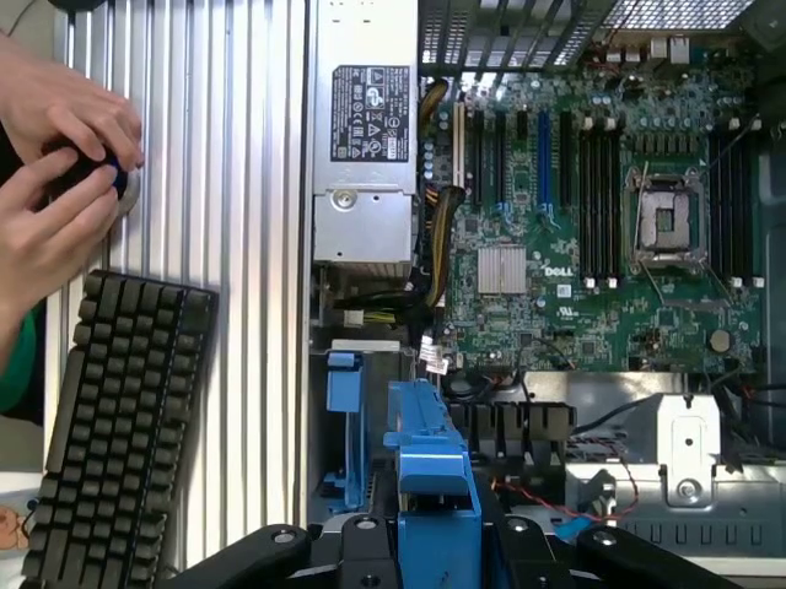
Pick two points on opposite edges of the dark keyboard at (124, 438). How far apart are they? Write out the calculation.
Real size ~ 11.6 cm
Endpoints: (55, 422), (179, 451)
Size in pixels = sqrt((179 - 55)**2 + (451 - 422)**2) = 127 px
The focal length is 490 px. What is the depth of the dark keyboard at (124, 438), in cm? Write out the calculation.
Depth = focal length * real size / size in pixels = 490 * 11.6 / 127 = 44.8 cm
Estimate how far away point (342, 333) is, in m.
0.359
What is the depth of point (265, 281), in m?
0.477
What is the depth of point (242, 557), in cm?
8.6
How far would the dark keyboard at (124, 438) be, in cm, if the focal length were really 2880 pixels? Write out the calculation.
Depth = focal length * real size / size in pixels = 2880 * 11.6 / 127 = 263.1 cm
